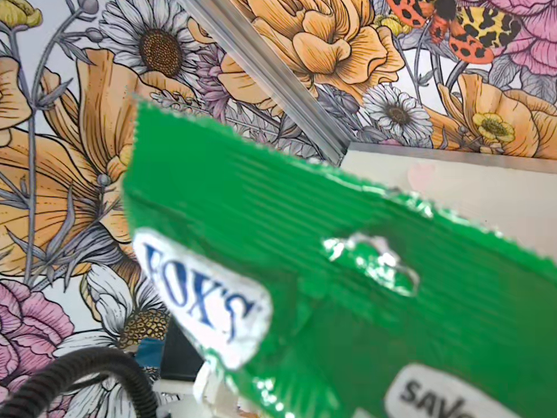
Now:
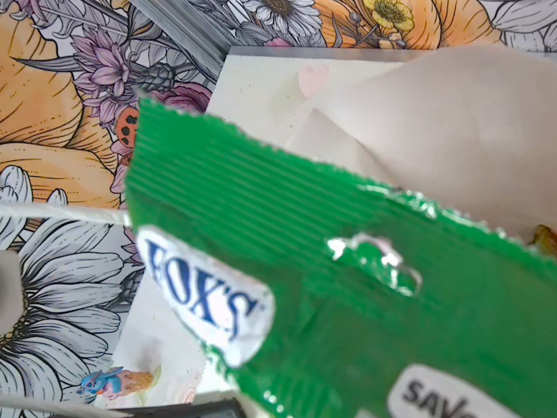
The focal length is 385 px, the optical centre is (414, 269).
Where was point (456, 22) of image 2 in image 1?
[554, 139]
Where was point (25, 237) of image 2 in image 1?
hidden
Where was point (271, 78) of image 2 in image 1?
[383, 170]
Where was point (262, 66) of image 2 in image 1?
[376, 160]
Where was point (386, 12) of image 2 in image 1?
[491, 128]
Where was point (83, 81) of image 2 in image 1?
hidden
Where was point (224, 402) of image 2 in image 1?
out of view
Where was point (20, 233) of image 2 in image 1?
hidden
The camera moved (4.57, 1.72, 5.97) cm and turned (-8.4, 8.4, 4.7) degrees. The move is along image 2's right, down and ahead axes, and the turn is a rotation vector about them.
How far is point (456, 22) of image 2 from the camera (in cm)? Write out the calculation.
Match in image 1: (554, 139)
Lens distortion: small, but non-square pixels can throw off triangulation
Depth by eye ≈ 44.1 cm
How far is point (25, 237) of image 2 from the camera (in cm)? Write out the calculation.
Match in image 1: hidden, so can't triangulate
Depth by eye ≈ 49.7 cm
